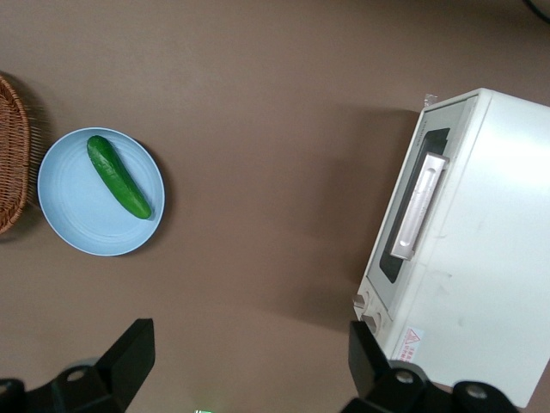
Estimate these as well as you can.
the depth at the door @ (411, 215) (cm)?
Depth: 40.4 cm.
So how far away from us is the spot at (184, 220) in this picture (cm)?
It's 60.8 cm away.
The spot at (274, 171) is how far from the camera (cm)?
Approximately 59.0 cm.
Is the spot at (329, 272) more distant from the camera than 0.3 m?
yes
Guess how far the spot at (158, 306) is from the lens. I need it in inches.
25.1 in, roughly.
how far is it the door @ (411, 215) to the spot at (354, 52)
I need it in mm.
About 311 mm apart.
